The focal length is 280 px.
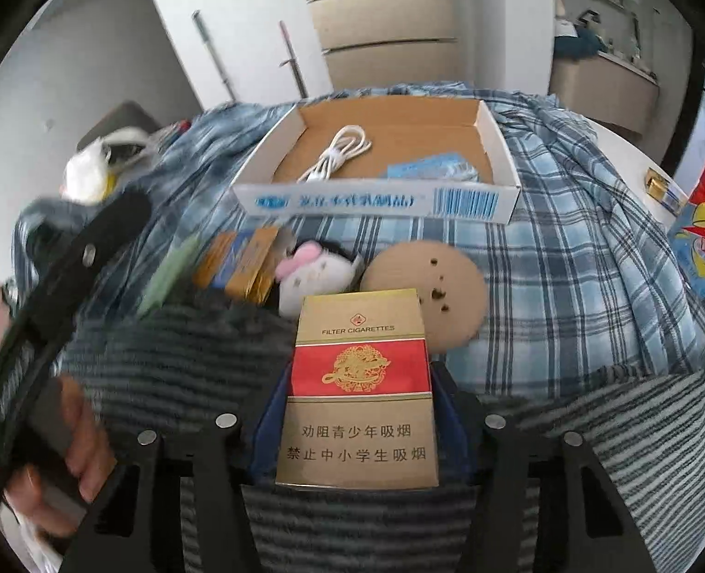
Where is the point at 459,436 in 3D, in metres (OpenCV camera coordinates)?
(0.032, 0.044, 0.071)

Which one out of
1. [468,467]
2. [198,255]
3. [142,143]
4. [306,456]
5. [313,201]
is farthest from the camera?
[142,143]

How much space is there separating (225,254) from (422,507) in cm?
20.9

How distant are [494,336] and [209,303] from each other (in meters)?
0.202

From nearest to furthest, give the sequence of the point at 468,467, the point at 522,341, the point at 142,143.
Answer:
1. the point at 468,467
2. the point at 522,341
3. the point at 142,143

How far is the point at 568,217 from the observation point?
0.649 ft

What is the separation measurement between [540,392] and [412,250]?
0.126 meters

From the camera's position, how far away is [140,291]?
24.3 cm

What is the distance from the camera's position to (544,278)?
174 mm

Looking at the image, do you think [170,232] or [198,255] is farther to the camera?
[170,232]

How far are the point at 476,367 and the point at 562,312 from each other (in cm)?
7.8

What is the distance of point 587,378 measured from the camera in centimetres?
13.0

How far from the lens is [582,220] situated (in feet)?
0.619

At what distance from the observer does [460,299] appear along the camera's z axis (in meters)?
0.163

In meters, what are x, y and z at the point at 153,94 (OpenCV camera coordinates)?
(-2.116, -2.053, 1.921)

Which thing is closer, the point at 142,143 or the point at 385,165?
the point at 385,165

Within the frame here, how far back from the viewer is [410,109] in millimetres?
295

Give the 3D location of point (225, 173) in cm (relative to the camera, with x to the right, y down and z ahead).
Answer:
(-17.1, -15.2, 33.4)

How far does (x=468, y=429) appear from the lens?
0.231ft

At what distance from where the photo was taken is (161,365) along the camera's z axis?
5.80 inches

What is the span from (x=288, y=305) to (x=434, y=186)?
0.130 m

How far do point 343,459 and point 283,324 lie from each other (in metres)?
0.104

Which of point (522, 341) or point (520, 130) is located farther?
point (520, 130)
